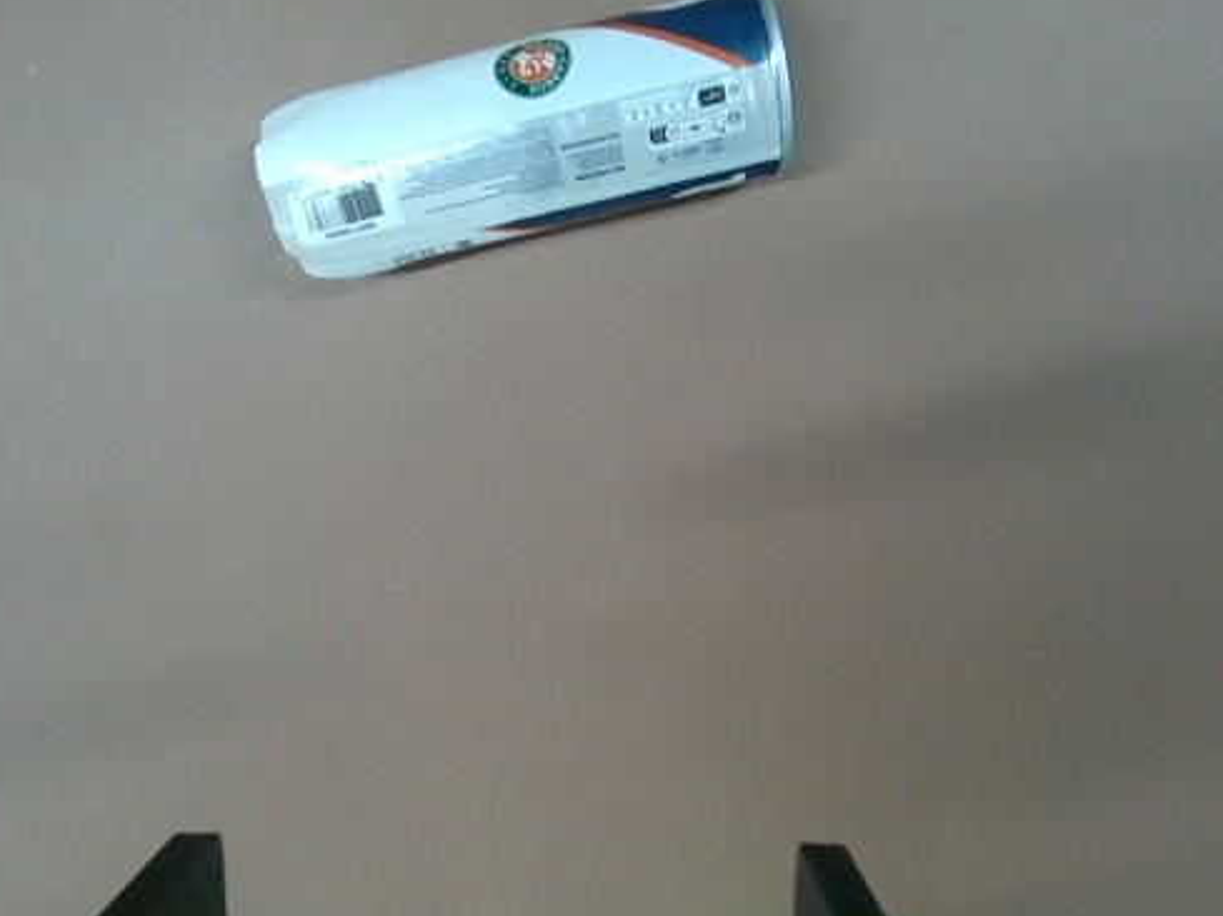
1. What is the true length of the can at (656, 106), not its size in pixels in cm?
20.7 cm
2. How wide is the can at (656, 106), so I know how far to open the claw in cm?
7.0 cm
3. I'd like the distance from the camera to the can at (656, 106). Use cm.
36.6 cm
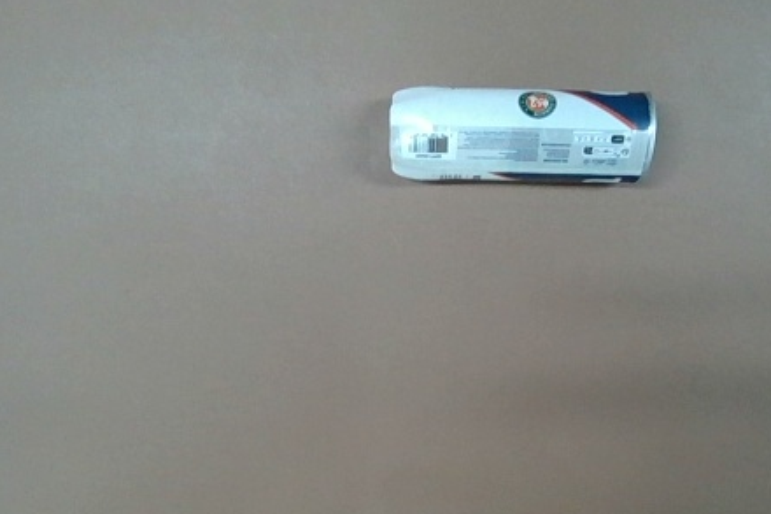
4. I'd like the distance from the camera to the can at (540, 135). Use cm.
53.7 cm
